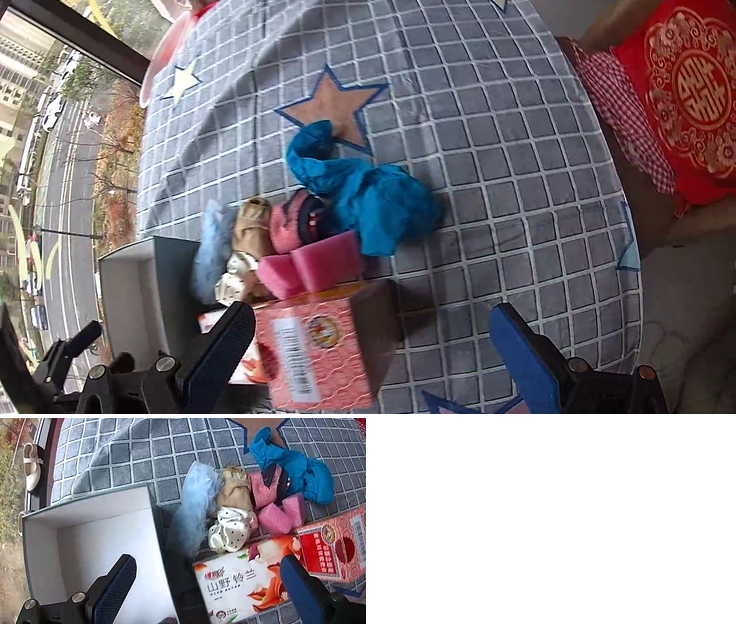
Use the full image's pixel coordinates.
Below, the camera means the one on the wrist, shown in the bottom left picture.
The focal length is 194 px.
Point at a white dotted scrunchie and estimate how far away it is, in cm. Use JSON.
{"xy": [233, 531], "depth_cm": 25.3}
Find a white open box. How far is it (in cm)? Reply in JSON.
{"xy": [92, 522], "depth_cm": 28.4}
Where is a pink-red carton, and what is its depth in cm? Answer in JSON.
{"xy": [338, 544], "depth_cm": 17.4}
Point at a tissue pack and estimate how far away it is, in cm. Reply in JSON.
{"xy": [237, 585], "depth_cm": 22.6}
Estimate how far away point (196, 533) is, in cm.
25.5
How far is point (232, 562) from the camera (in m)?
0.235
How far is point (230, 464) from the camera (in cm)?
34.2
